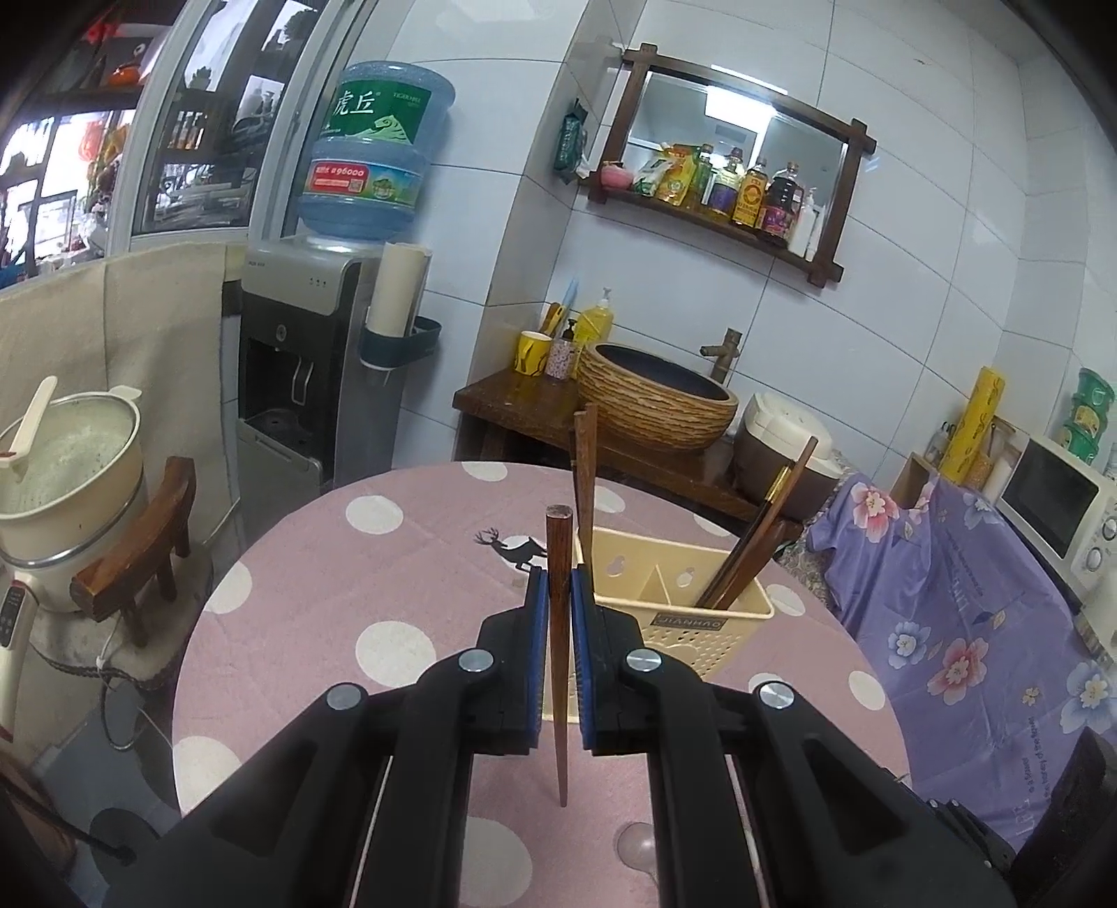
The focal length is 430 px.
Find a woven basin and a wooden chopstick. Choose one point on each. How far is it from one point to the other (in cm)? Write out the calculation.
Woven basin: pixel (646, 395), depth ≈ 81.0 cm
Wooden chopstick: pixel (560, 632), depth ≈ 12.2 cm
Gap in the image plane ≈ 25.3 cm
Depth gap = 81.0 - 12.2 = 68.8 cm
Total distance = sqrt(gap in the image plane^2 + depth gap^2) = sqrt(25.3^2 + 68.8^2) = 73.3 cm
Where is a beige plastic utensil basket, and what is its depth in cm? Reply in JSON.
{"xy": [649, 578], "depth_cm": 31.3}
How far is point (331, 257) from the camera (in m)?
0.606
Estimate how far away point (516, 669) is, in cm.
7.9
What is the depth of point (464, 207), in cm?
77.8
